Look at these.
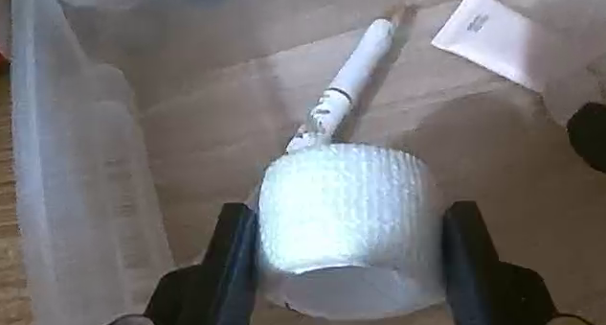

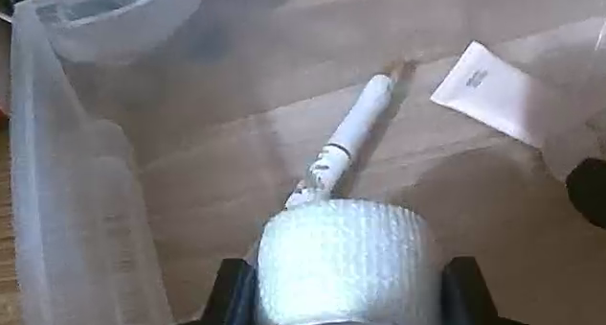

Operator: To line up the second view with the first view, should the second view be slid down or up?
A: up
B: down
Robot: A
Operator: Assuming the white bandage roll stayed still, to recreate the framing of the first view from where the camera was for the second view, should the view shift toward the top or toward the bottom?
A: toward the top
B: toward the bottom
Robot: B
